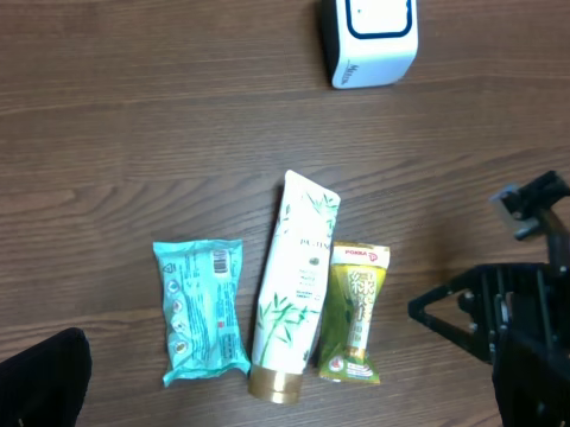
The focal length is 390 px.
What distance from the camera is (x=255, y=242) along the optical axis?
1.315 ft

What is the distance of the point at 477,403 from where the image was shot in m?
0.41

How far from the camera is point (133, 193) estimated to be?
0.39 m

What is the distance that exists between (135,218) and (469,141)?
0.39 meters

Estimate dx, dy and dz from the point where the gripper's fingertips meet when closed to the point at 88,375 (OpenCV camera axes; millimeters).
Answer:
(-49, 7, 2)

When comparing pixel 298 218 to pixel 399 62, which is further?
pixel 399 62

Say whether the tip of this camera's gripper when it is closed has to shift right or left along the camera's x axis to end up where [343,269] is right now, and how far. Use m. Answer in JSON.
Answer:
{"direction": "right", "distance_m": 0.056}

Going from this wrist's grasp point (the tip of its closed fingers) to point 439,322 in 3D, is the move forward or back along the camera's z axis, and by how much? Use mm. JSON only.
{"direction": "forward", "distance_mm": 208}

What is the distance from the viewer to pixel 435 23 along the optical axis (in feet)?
1.62

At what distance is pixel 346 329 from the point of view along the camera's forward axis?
0.35 metres

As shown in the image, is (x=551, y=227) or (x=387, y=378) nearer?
(x=551, y=227)

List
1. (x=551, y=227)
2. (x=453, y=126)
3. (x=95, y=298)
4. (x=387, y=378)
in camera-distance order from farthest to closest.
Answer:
(x=453, y=126) > (x=387, y=378) > (x=95, y=298) > (x=551, y=227)

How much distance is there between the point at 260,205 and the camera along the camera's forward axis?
409 mm

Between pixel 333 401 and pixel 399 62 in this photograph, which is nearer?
pixel 333 401

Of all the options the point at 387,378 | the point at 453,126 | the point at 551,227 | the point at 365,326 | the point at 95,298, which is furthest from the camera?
the point at 453,126

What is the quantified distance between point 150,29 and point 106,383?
371 mm

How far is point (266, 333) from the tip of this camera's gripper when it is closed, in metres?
0.27

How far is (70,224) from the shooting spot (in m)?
0.37

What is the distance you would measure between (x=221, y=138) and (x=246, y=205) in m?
0.08

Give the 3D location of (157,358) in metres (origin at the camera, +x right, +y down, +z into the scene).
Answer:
(-0.121, 0.138, 0.364)

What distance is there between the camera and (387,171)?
0.44 metres

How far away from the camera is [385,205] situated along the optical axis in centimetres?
43.3

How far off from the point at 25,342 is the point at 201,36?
1.180ft

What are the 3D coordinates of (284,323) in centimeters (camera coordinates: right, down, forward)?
(-0.1, 10.1, 35.3)

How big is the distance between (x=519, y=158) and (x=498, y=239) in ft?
0.36

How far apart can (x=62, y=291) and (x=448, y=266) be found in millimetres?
400

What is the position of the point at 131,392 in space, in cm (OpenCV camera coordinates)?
(-14.3, 16.6, 35.6)
